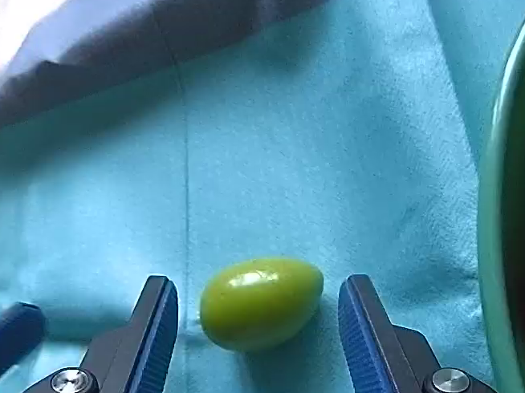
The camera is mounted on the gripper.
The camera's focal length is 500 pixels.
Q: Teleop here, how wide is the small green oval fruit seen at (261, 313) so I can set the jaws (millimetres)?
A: 43 mm
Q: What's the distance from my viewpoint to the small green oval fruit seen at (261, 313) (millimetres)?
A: 161 mm
